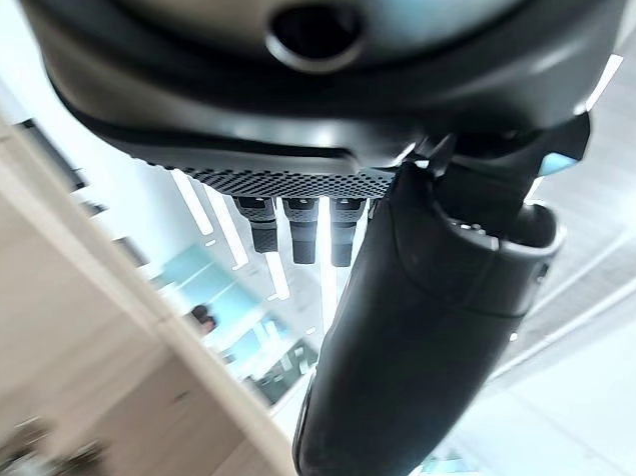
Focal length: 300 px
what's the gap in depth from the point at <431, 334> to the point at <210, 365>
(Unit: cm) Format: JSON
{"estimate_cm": 20.5}
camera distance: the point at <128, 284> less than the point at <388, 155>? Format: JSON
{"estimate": false}
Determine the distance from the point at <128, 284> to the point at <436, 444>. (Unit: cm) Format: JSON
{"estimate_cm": 20.8}
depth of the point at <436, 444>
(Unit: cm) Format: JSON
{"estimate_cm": 7.6}
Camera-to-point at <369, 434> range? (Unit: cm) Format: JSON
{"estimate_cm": 7.6}
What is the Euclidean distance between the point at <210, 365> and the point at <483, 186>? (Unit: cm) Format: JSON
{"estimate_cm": 27.4}
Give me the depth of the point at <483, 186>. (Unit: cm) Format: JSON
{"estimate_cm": 5.5}
